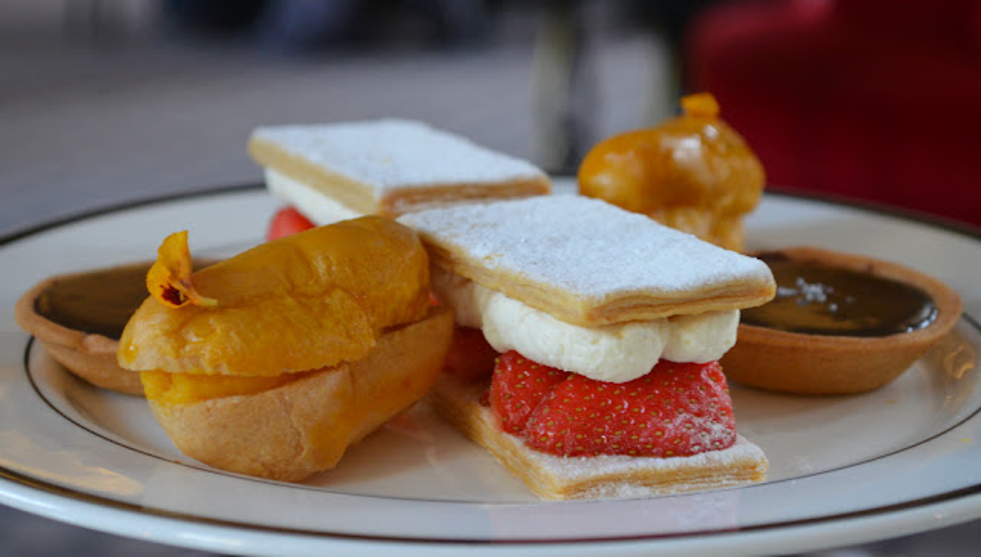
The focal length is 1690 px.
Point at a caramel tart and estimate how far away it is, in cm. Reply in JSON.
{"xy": [839, 324], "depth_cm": 34.1}
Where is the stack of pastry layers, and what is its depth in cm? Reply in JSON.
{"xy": [590, 292], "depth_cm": 28.4}
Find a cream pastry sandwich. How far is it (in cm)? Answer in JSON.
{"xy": [593, 346], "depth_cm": 28.9}
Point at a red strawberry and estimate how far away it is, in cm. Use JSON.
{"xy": [636, 415], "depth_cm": 29.6}
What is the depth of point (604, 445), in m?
0.297
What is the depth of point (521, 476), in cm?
30.1
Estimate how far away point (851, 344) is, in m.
0.332
